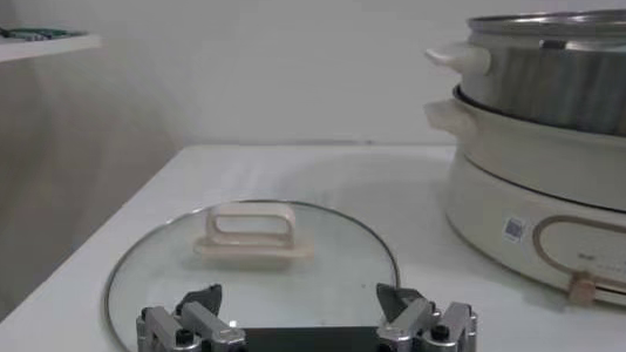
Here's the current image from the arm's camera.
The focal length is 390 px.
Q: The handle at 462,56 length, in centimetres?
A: 5.3 centimetres
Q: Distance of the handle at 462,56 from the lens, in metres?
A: 0.354 metres
